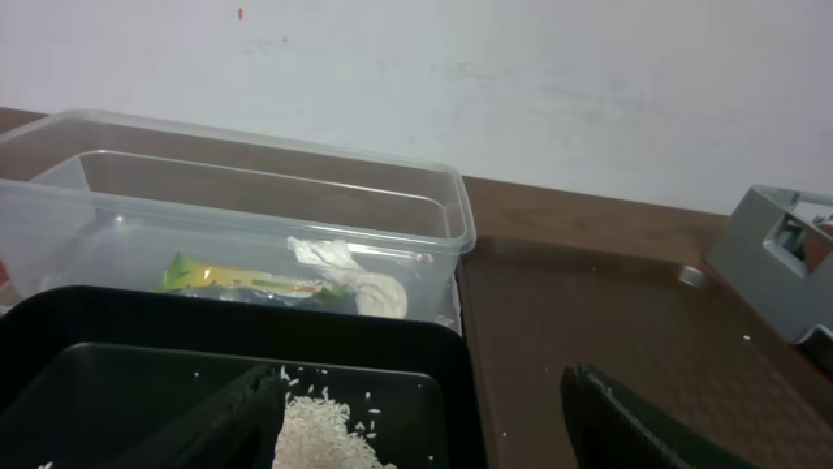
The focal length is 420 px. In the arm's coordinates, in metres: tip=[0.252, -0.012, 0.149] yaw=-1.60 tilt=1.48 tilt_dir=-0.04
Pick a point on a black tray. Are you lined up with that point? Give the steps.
Black tray: at (117, 356)
Where the gripper would land if lowered vertically: below the picture
Offset right in the picture ≈ -0.166 m
Offset up in the picture ≈ 0.123 m
Picture right, in the arm's axes = (cos(yaw), sin(yaw)) = (cos(-1.60), sin(-1.60)) = (-0.029, -1.000)
Picture up, in the arm's axes = (-sin(yaw), cos(yaw)) = (1.000, -0.029)
Move = offset right * picture right + offset up * picture up = -0.166 * (-0.029, -1.000) + 0.123 * (1.000, -0.029) = (0.128, 0.162) m
Goal = tip + move = (0.252, -0.012) + (0.128, 0.162) = (0.380, 0.150) m
Distance to move = sqrt(0.128^2 + 0.162^2) = 0.206 m
Lined up (within 0.02 m)? 0.206 >= 0.02, so no
